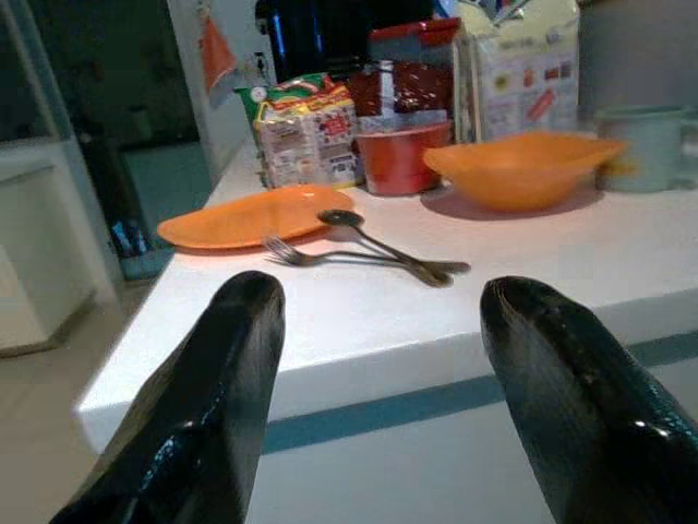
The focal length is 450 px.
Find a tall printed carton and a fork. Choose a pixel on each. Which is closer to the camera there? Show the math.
Tall printed carton: at (522, 68), depth ≈ 52.3 cm
Fork: at (326, 257), depth ≈ 38.6 cm
Depths: 38.6 < 52.3
Answer: fork
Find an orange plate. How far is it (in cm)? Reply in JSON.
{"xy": [257, 217], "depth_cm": 54.0}
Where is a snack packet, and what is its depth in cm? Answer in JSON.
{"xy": [309, 130], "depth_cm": 59.9}
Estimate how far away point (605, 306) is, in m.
0.263
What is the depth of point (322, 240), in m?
0.429
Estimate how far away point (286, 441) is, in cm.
27.9
